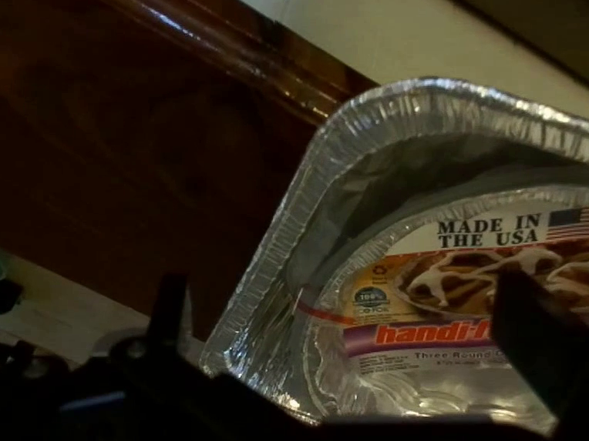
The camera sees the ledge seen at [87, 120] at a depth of 30.1 cm.
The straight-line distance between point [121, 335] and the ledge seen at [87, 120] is 63.9 cm.
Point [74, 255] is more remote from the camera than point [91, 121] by 10.6 cm.
